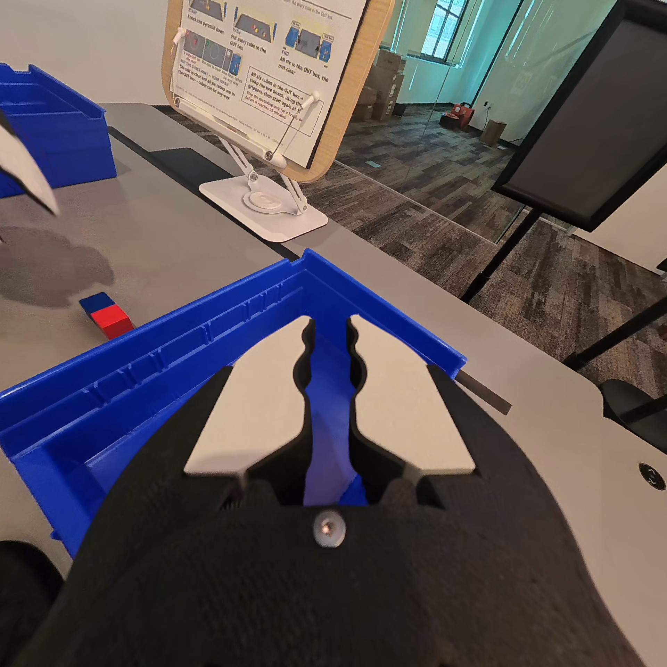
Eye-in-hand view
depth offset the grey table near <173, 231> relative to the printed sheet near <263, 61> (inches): 3.4
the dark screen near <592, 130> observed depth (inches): 21.1
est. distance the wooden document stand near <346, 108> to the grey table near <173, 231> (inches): 12.3
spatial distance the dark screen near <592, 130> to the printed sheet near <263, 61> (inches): 24.2
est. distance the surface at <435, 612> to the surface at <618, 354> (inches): 98.6
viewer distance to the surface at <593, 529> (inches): 11.7
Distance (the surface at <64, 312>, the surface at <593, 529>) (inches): 24.6
